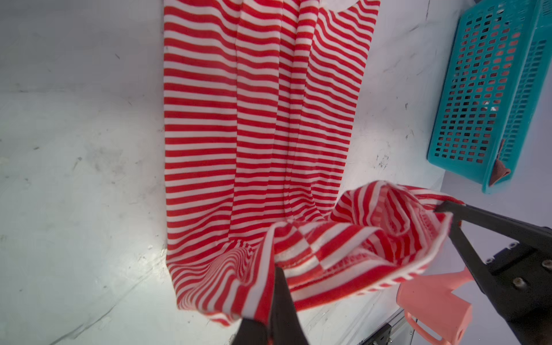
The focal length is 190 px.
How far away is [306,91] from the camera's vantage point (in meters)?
0.212

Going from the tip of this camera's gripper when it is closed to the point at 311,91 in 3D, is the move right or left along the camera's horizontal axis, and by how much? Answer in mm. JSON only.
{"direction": "right", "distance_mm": 45}

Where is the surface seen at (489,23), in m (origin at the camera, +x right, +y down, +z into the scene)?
(0.383, -0.240, 0.339)

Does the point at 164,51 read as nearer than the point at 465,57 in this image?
Yes

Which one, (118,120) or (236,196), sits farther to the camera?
(236,196)

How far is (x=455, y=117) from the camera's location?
375mm

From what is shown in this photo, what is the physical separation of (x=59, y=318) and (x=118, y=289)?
0.120ft

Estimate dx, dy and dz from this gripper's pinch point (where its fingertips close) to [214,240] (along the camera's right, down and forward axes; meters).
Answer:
(-0.053, 0.012, 0.090)

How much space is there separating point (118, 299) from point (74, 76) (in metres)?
0.161

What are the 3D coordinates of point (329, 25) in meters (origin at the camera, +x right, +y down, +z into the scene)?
(0.065, -0.150, 0.215)

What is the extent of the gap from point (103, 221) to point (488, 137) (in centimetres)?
54.0

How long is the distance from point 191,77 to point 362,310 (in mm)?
504

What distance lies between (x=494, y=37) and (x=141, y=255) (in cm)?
58.3

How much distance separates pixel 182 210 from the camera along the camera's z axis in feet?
0.542

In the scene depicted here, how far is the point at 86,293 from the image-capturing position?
0.487 ft

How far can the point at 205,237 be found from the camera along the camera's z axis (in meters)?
0.179

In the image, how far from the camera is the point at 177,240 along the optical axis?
169 mm

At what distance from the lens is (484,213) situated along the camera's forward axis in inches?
6.08

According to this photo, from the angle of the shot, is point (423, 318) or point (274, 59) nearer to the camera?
point (274, 59)

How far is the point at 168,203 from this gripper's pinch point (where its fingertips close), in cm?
10.9

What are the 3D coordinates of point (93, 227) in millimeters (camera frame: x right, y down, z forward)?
(-131, 40, 143)

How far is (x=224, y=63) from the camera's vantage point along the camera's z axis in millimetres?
163

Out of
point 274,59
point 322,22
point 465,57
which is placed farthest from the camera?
point 465,57

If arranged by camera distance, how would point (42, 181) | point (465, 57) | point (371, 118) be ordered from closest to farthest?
1. point (42, 181)
2. point (371, 118)
3. point (465, 57)

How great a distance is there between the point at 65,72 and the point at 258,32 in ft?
0.453

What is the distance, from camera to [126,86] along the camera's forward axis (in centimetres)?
13.7

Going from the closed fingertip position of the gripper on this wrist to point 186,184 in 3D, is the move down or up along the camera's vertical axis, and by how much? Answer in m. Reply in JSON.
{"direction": "up", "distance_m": 0.040}
